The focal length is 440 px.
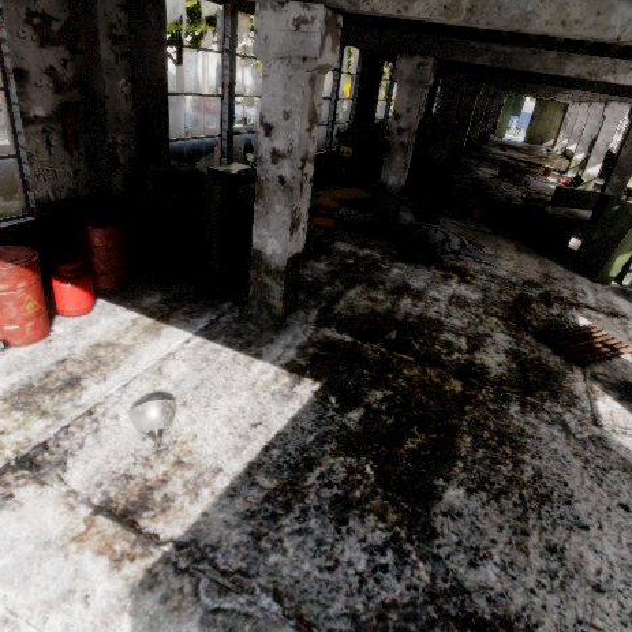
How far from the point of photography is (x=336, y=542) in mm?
3606

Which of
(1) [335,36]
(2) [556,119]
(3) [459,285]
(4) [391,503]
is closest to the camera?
(4) [391,503]

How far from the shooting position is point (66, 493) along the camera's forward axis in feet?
12.3

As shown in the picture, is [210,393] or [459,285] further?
[459,285]

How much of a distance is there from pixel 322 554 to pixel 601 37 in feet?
16.4

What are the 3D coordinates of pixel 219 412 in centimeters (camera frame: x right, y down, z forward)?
(-101, 101, 471)

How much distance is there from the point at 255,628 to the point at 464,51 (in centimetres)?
1044

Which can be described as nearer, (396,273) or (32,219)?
(32,219)

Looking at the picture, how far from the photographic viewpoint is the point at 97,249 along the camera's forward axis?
6.20 meters

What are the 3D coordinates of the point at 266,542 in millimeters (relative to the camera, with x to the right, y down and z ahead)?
(-375, 1772, 3548)

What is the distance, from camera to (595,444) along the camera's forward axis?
4943mm

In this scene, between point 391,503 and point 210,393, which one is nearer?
point 391,503

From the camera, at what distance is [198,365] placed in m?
5.36

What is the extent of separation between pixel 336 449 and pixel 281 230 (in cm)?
285

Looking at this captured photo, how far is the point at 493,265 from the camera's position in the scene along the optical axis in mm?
9618

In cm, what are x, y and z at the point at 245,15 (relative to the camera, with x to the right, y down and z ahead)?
(-283, -1214, 1720)

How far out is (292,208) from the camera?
5.55 meters

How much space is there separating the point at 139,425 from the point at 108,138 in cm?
440

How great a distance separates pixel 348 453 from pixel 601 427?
3225mm

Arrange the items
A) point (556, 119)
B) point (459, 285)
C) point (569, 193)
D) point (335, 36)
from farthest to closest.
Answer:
point (556, 119)
point (569, 193)
point (459, 285)
point (335, 36)

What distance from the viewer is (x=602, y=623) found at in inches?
129

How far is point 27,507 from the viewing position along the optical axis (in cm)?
360

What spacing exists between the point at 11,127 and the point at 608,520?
7900 mm
